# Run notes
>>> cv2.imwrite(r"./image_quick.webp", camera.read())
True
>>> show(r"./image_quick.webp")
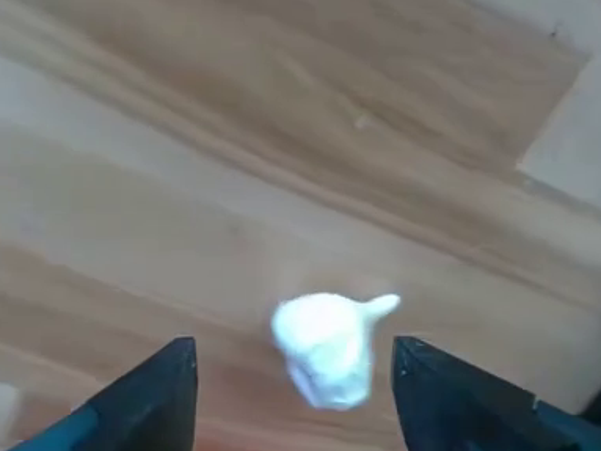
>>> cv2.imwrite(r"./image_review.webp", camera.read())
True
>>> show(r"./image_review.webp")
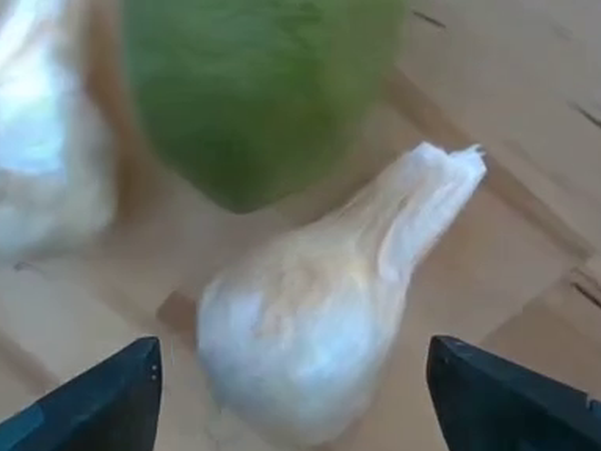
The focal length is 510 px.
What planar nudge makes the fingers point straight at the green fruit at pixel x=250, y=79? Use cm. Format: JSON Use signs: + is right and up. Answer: {"right_cm": -1.1, "up_cm": 5.6}
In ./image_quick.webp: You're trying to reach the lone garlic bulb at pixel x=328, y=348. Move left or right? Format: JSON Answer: {"estimate": "right"}
